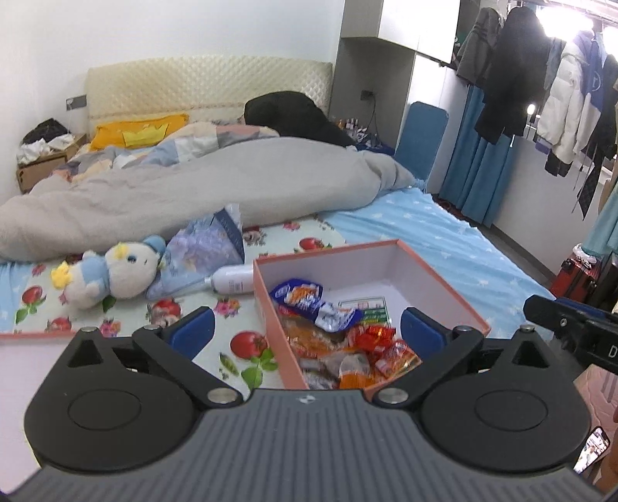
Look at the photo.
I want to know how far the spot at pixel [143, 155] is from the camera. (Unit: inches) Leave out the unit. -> 43.1
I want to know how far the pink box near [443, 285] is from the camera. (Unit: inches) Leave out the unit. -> 20.3
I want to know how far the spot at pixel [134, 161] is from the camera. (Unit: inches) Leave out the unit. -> 41.4
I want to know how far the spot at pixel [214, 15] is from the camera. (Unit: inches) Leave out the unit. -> 57.5
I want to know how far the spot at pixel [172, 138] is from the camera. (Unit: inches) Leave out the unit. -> 40.1
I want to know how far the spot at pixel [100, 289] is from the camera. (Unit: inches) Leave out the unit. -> 17.9
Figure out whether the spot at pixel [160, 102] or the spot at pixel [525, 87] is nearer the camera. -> spot at pixel [525, 87]
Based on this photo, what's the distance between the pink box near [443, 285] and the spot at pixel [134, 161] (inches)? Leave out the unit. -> 48.4
